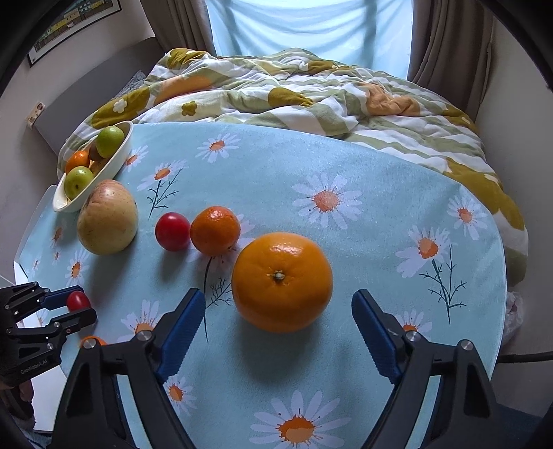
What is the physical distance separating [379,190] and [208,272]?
0.164 metres

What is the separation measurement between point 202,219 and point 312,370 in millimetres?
125

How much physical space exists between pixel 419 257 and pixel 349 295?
68 millimetres

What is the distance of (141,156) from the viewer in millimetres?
252

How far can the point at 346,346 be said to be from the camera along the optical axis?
4.75 inches

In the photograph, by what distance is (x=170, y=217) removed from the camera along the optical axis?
0.495 ft

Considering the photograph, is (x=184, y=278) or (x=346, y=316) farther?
(x=184, y=278)

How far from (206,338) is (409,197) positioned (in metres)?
0.209

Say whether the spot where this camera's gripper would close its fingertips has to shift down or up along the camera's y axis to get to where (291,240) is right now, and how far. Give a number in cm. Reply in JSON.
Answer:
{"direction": "up", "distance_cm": 3.4}

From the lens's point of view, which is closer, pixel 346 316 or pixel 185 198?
pixel 346 316

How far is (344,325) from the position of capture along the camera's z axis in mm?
128

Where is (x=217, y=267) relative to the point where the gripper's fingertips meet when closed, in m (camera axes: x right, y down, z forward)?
(-0.046, -0.012, 0.028)

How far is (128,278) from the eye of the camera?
0.160 metres

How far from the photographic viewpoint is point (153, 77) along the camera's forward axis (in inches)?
29.00

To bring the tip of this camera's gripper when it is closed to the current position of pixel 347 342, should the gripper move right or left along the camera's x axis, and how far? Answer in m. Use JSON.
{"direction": "right", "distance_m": 0.045}

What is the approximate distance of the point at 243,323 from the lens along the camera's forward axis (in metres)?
0.136

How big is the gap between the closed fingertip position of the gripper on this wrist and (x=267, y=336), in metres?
0.031

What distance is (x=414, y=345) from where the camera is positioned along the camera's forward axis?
0.199 feet

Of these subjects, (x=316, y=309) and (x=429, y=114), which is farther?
(x=429, y=114)

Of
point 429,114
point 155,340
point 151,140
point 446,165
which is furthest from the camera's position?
point 429,114

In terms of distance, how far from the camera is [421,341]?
62 mm

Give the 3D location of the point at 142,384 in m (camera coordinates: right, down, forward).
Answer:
(-0.042, 0.046, 0.044)

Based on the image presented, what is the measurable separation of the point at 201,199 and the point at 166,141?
0.152 metres

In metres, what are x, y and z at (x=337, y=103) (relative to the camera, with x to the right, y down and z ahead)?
(0.165, -0.364, 0.483)

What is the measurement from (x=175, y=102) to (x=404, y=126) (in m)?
0.808

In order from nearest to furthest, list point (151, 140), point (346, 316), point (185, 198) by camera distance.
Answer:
1. point (346, 316)
2. point (185, 198)
3. point (151, 140)

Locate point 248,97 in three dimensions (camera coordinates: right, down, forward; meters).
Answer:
(-0.092, -0.454, 0.582)
